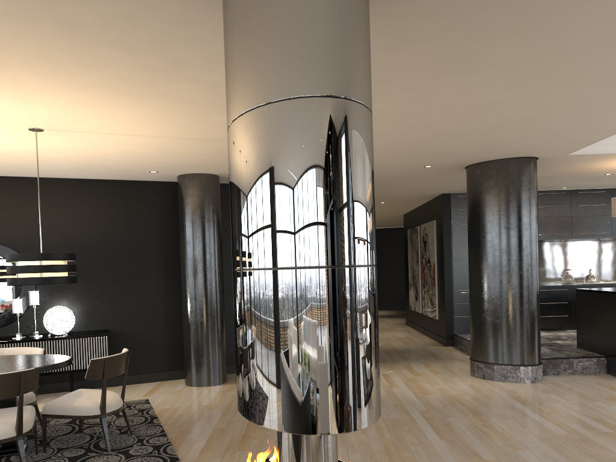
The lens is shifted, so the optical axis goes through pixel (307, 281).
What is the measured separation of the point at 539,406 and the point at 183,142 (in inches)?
174

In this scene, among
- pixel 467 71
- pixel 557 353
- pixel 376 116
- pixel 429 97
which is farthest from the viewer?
pixel 557 353

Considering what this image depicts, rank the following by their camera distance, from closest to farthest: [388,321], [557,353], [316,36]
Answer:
[316,36] < [557,353] < [388,321]

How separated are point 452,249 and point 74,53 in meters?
7.59

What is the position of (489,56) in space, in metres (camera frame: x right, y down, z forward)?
(1.11, -1.37, 3.23)

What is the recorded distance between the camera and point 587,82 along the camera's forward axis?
3770mm

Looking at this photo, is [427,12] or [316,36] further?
[427,12]

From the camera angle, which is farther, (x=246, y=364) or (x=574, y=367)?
(x=574, y=367)

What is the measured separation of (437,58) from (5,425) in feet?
12.8

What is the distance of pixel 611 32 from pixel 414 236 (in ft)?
29.2

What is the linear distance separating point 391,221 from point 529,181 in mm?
8623

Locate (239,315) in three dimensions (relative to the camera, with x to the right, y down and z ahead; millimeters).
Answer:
(-274, 135, 2132)

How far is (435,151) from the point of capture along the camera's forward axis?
5.93 metres

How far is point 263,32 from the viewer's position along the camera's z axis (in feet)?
6.23

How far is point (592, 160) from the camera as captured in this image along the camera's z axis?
22.3 ft

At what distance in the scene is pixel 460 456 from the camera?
407 cm

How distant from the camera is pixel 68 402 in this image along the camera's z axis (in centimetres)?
443

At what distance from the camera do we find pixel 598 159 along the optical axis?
6.72 m

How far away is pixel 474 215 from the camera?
22.2 feet

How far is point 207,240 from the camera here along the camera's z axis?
6808 millimetres

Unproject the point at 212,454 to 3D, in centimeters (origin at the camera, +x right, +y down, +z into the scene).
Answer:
(-78, 140, 430)

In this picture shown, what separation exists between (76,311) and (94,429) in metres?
2.31

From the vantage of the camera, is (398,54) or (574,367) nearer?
(398,54)
